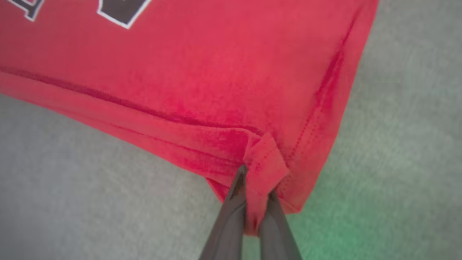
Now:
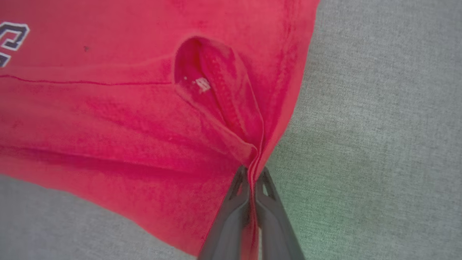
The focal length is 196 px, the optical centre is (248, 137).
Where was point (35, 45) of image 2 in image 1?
out of view
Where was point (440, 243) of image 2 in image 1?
out of view
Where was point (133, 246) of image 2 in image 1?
[162, 181]
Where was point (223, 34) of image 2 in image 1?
out of view
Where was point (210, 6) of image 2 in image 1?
out of view
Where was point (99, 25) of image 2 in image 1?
out of view
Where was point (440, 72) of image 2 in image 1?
out of view
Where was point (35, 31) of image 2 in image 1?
out of view
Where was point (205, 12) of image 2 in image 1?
out of view
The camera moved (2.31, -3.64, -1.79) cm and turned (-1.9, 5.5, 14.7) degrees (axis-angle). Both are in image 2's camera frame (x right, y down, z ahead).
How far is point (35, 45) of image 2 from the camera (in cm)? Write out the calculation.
Same point in image 1: out of view, so can't triangulate
Depth ≈ 14.2 cm
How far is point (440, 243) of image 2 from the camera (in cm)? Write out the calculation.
Same point in image 1: out of view, so can't triangulate
Depth ≈ 11.9 cm
